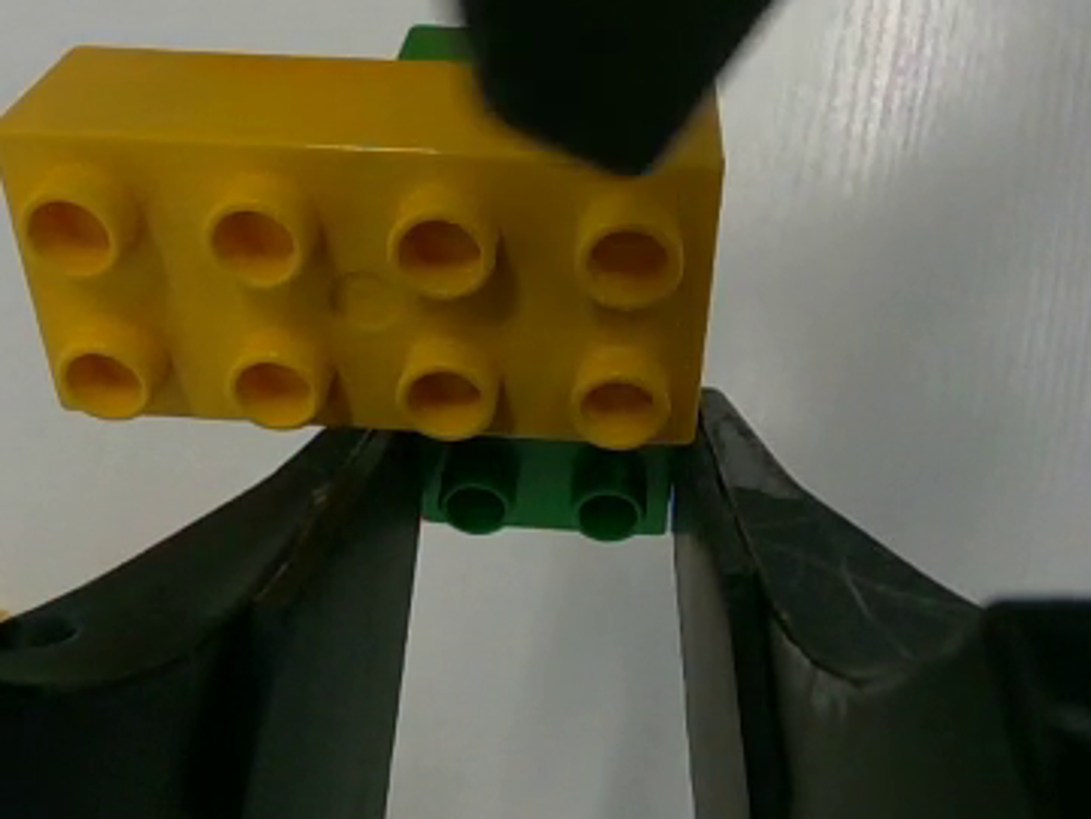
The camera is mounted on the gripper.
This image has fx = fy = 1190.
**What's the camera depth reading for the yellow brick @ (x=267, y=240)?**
10.3 cm, roughly.

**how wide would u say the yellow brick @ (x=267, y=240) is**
Approximately 3.5 cm.

